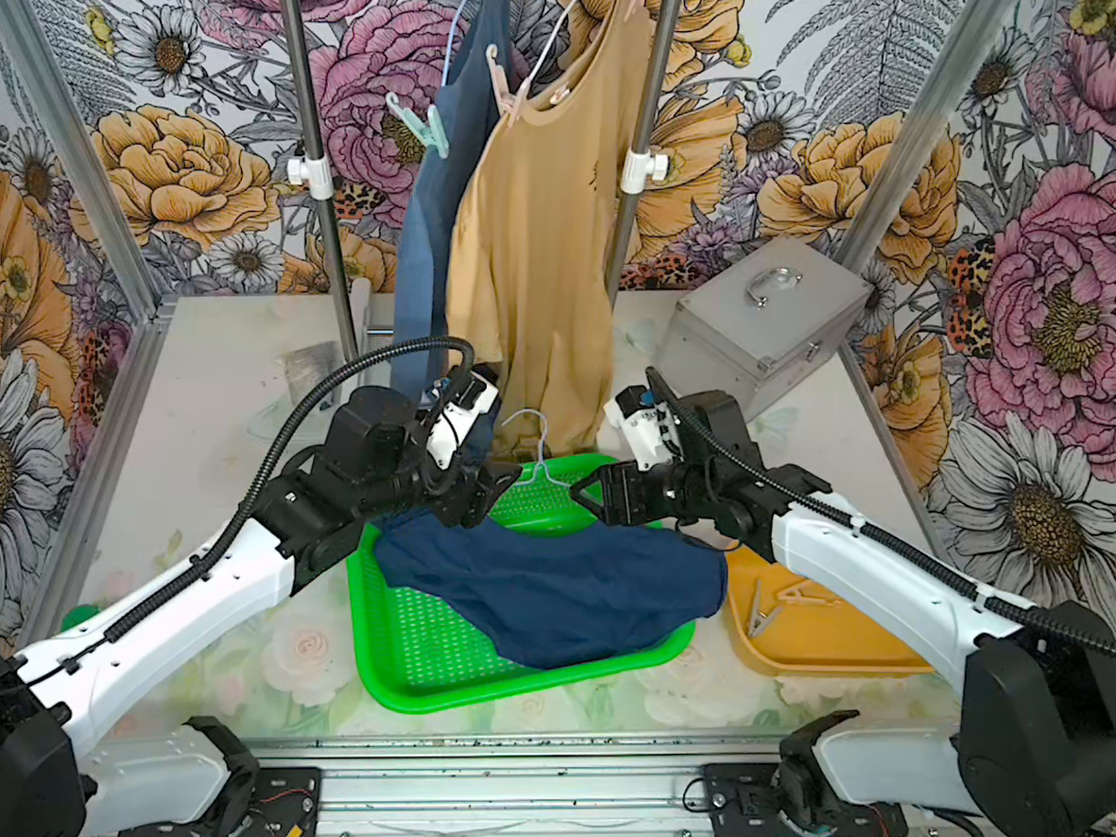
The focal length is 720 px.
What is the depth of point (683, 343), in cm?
104.3
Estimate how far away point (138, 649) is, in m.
0.455
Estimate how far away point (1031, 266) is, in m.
0.847
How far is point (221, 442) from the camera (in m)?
1.043
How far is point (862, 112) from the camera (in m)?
1.018
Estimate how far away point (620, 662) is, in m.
0.764
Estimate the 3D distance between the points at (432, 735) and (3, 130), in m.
0.895
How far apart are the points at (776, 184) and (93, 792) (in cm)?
111.6
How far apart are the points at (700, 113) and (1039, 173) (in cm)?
40.2
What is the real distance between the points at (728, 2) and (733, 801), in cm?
92.8
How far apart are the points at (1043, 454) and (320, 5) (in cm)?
102.0
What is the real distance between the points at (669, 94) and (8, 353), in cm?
93.1
